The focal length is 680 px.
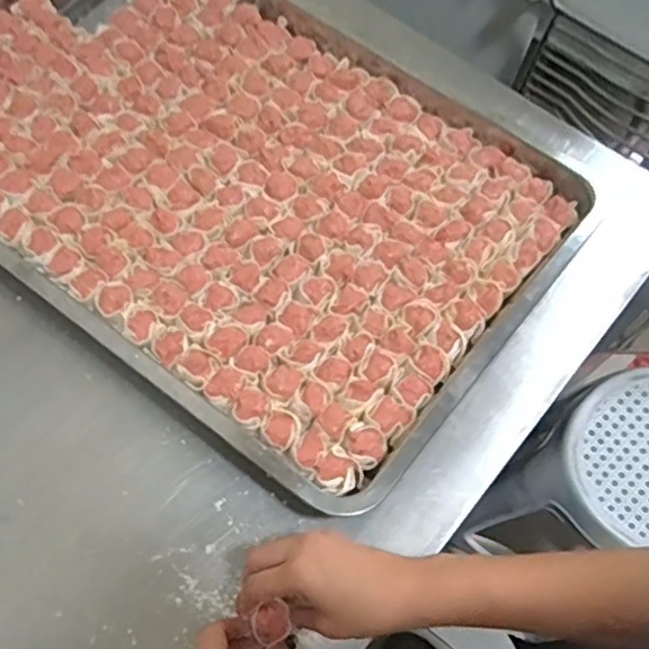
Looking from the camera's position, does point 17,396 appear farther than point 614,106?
No

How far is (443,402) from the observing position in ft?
1.69

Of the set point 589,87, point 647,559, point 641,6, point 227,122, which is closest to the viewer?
point 647,559

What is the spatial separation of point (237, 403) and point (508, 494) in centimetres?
60.9

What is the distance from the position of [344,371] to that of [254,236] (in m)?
0.15

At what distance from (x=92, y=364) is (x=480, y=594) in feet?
1.19

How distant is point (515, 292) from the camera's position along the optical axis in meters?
0.60

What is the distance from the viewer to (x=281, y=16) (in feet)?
2.43

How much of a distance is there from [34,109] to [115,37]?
0.11 meters

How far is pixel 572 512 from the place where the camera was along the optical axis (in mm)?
902

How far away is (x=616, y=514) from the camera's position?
34.54 inches

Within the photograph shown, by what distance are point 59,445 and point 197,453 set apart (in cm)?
11.2

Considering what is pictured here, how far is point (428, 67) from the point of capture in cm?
70.7

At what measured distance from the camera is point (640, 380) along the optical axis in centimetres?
97.4

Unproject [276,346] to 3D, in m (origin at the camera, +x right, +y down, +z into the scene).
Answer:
(-0.040, 0.021, 0.553)

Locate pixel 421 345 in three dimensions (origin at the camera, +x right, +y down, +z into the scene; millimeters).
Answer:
(77, 21, 562)

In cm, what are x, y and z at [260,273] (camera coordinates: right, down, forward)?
(-5.6, -3.9, 58.8)

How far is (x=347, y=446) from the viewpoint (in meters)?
0.51

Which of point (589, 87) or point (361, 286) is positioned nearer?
point (361, 286)

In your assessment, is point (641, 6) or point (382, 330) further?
point (641, 6)

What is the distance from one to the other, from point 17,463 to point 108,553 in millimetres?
105

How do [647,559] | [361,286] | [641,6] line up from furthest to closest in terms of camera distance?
[641,6], [361,286], [647,559]

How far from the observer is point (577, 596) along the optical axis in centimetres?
36.1
